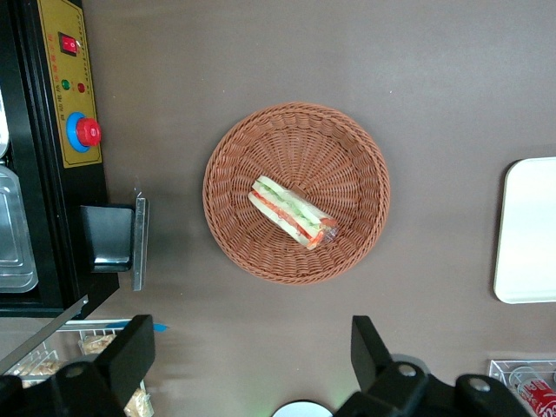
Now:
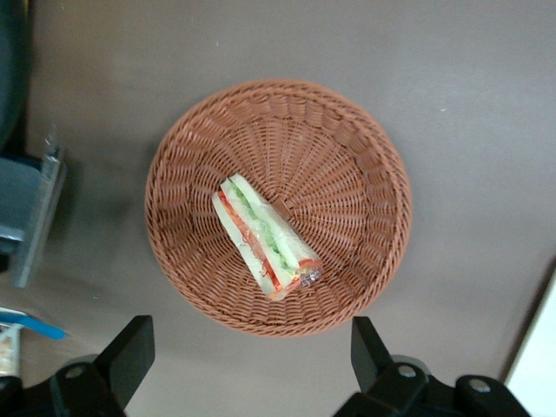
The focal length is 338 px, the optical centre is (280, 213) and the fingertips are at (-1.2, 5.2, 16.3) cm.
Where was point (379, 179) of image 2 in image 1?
[359, 152]
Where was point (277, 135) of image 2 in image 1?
[281, 141]
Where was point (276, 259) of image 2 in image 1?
[304, 221]
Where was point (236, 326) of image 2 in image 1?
[289, 281]
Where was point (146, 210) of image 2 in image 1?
[207, 217]
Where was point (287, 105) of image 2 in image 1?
[283, 120]
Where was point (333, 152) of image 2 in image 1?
[322, 142]
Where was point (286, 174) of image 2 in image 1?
[294, 166]
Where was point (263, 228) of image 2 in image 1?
[290, 205]
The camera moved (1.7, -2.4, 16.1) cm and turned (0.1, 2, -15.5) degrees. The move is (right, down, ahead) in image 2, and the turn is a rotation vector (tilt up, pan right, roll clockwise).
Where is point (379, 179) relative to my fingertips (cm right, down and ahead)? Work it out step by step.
Match in image 1: (359, 152)
Lens distortion: small
Without the rotation = (359, 152) rotated by (-0.1, -2, 15.5) degrees = (360, 175)
Disparity in x = 360 - 379 = -19 px
Pixels from centre = 360 - 280 = 80 px
Depth = (focal length · move right - pixels from centre · move ahead) / disparity = (338 · 1.7 - 80 · 16.1) / (-19) = (574.6 - 1288) / (-19) = -713.4 / (-19) = 37.5 cm
Right of the camera = (x - centre x) · depth / focal length = (379 - 280) · 37.5 / 338 = 11.0 cm
Down from the camera = (y - centre y) · depth / focal length = (179 - 213) · 37.5 / 338 = -3.8 cm
From the fingertips = (right, down, depth) - fingertips = (11.0, -3.8, 37.5) - (-1.2, 5.2, 16.3) = (12.2, -9.0, 21.2) cm
Between the fingers? no
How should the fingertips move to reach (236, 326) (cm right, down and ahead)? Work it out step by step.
Match in image 1: (289, 281)
Lens distortion: small
Without the rotation = (289, 281) rotated by (-0.1, -2, 15.5) degrees = (259, 280)
Disparity in y = 280 - 326 = -46 px
Pixels from centre = 280 - 213 = 67 px
Depth = (focal length · move down - pixels from centre · move ahead) / disparity = (338 · (-2.4) - 67 · 16.1) / (-46) = (-811.2 - 1078.7) / (-46) = -1889.9 / (-46) = 41.1 cm
Right of the camera = (x - centre x) · depth / focal length = (236 - 280) · 41.1 / 338 = -5.4 cm
Down from the camera = (y - centre y) · depth / focal length = (326 - 213) · 41.1 / 338 = 13.7 cm
From the fingertips = (right, down, depth) - fingertips = (-5.4, 13.7, 41.1) - (-1.2, 5.2, 16.3) = (-4.2, 8.5, 24.8) cm
Between the fingers? no
